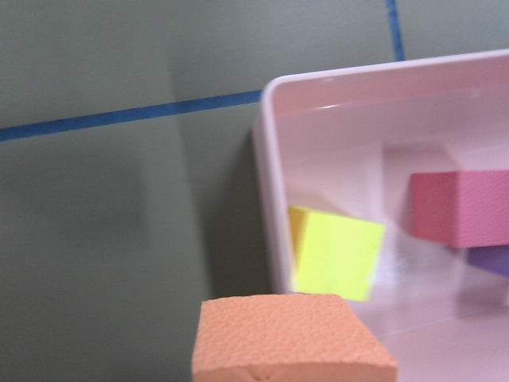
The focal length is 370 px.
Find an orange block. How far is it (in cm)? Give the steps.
Pixel: (294, 338)
Endpoints: (196, 337), (374, 337)
Span in the image = 374 − 196 = 178 px
Real span ≈ 5.4 cm
Distance from the camera = focal length × real span ÷ span in the image = 370 × 5.4 ÷ 178 = 11.2 cm
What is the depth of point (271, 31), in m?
0.329
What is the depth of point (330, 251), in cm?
27.0
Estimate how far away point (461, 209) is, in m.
0.292
